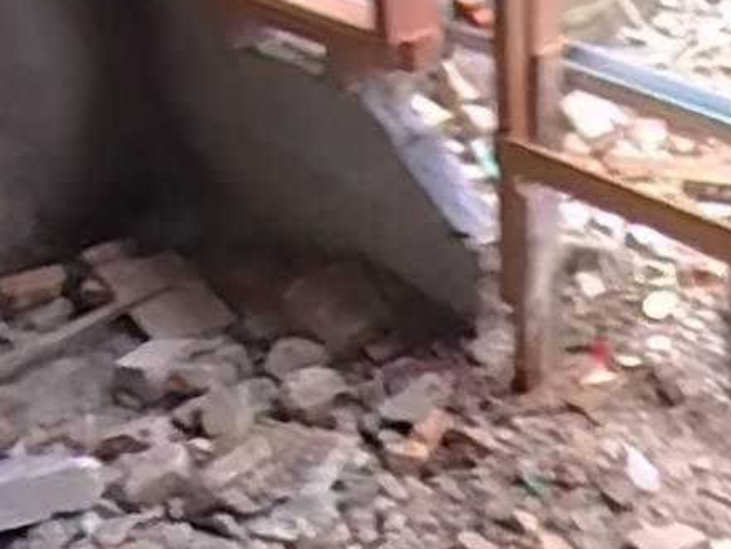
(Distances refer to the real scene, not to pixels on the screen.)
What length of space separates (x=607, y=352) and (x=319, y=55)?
0.683 metres

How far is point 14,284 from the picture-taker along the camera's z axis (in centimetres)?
227.6

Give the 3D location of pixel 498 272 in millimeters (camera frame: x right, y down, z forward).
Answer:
(216, -2, 1945)

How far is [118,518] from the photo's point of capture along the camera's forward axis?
5.776 feet

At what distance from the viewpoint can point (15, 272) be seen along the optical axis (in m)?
2.301

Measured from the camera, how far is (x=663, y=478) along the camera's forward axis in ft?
5.813

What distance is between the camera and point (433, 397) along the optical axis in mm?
1882

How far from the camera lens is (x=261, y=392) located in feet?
6.450

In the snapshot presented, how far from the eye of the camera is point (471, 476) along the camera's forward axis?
5.738 feet

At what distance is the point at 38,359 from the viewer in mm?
2106

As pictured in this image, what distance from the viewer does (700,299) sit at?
205.7 centimetres

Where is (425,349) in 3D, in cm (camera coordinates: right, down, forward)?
(10.1, 12.6, 201.3)

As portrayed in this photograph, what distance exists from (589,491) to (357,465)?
0.344 metres

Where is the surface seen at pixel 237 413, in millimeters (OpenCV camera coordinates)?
(-192, 214, 1848)

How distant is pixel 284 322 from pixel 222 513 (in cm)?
43.7

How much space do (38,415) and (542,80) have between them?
1.003 m

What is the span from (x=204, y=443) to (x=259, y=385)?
0.521ft
